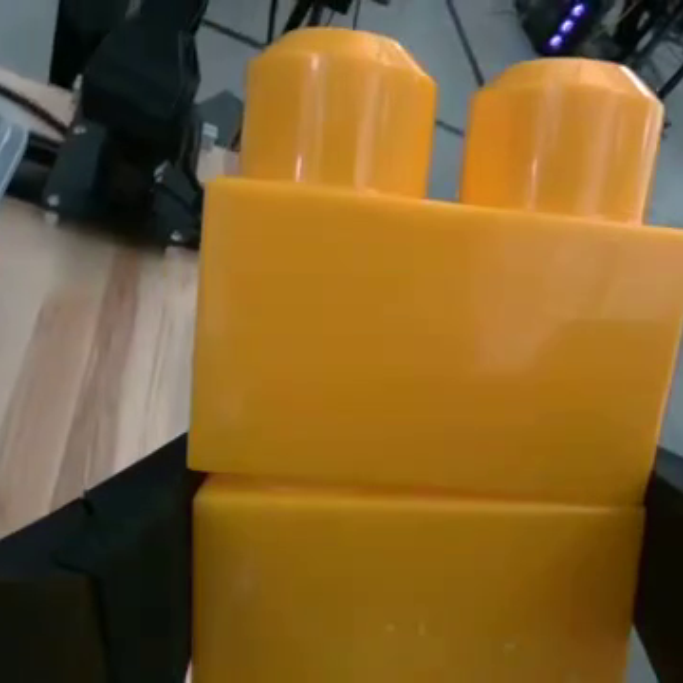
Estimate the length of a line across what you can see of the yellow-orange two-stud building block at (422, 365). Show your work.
Physical size ~ 6.3 cm
Edge pixels: (195, 351), (668, 382)
Size in the image = sqrt((668 - 195)**2 + (382 - 351)**2) = 474 px
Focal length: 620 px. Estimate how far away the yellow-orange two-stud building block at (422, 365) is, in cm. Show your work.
Distance from the camera = focal length * physical size / size in the image = 620 * 6.3 / 474 = 8.2 cm
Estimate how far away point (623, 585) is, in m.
0.09
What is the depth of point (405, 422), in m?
0.08
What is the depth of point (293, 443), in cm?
8.3
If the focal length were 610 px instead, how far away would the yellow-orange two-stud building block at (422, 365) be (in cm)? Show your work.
Distance from the camera = focal length * physical size / size in the image = 610 * 6.3 / 474 = 8.1 cm
